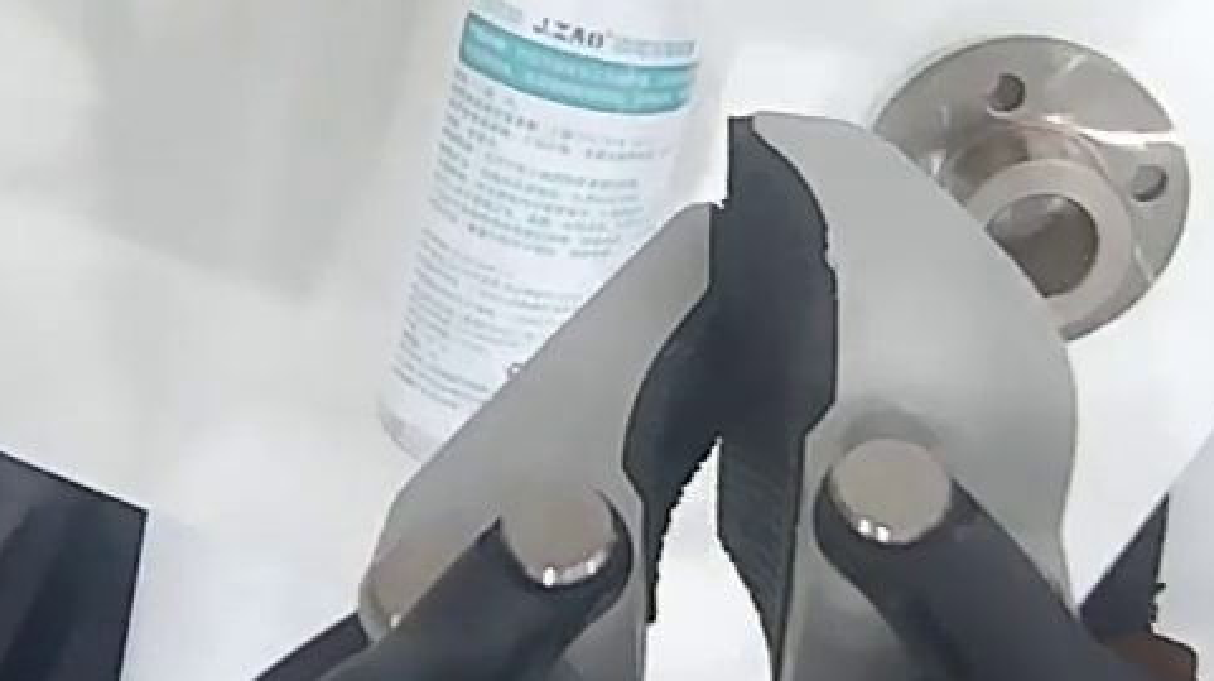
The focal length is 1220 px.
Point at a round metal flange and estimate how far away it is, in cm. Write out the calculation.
Location: (1048, 145)
Edge pixels: (957, 51), (1163, 274)
Apparent span = sqrt((1163 - 957)**2 + (274 - 51)**2) = 304 px
Actual span ~ 5.2 cm
Depth = focal length * actual span / apparent span = 1220 * 5.2 / 304 = 20.9 cm
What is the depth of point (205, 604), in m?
0.613
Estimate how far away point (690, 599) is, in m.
0.258
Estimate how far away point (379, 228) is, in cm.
22.5
